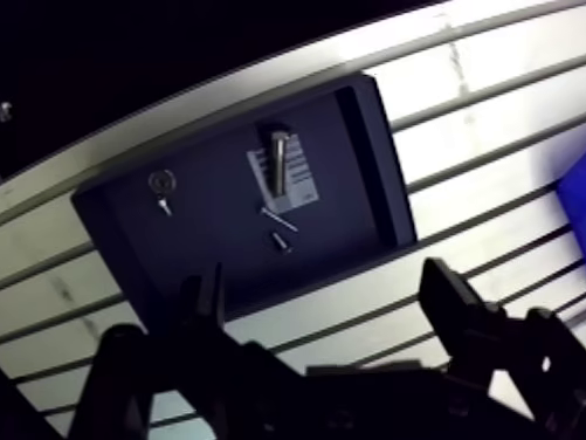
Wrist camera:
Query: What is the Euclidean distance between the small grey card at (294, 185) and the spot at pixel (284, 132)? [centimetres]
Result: 4.4
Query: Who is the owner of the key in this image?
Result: The owner of the key cannot be determined from the photo.
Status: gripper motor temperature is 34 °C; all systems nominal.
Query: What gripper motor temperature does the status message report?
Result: 34 °C
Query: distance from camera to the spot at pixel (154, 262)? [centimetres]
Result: 32.0
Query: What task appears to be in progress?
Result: A gripper appears to be positioned to pick up small metal items from a tray.
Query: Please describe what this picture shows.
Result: A dark shallow tray holding a key on a ring, a printed label and several small metal parts rests on a pale slatted surface, with black gripper parts visible at the lower edge.
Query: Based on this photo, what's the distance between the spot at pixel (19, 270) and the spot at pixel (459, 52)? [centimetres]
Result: 37.7
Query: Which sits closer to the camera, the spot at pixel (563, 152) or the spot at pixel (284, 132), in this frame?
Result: spot at pixel (284, 132)
